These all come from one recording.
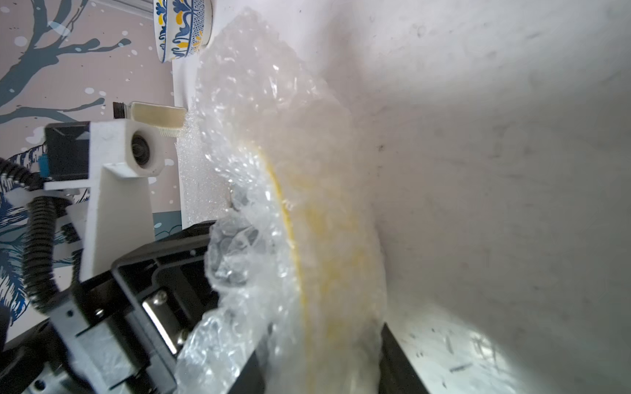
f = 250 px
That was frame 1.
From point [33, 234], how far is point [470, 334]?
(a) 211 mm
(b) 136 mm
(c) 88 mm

(a)

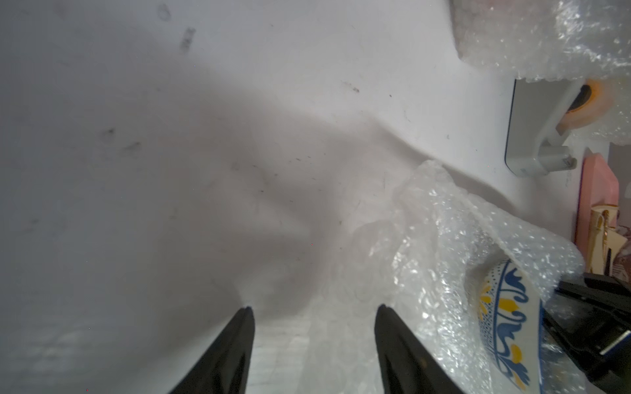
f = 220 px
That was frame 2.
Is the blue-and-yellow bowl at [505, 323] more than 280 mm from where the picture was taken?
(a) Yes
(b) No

(b)

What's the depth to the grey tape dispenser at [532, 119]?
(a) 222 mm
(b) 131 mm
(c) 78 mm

(a)

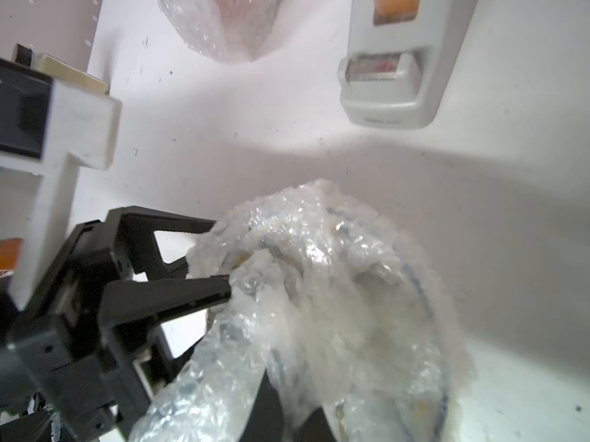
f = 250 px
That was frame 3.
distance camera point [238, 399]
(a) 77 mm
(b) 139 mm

(a)

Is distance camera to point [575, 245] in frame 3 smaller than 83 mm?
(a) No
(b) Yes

(a)

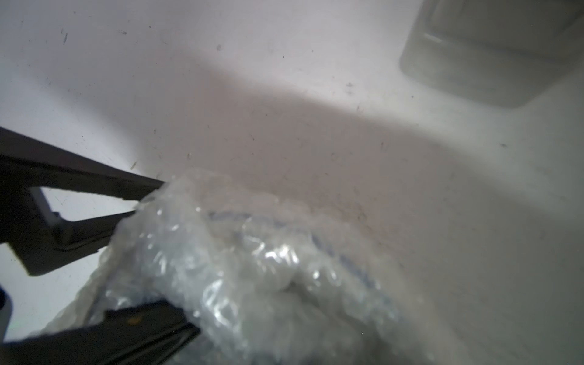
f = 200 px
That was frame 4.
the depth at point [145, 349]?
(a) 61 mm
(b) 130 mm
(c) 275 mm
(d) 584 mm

(a)

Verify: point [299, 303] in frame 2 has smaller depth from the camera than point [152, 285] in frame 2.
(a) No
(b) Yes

(a)

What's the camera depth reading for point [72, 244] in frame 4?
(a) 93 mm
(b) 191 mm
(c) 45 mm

(a)

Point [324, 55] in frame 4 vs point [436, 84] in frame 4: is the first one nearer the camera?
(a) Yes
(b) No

(b)

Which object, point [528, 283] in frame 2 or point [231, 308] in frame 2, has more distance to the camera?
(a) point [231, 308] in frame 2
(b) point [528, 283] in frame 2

(b)

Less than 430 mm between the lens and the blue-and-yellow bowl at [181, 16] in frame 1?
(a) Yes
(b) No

(a)

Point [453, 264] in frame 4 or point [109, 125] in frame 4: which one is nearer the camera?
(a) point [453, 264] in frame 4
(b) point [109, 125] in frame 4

(a)

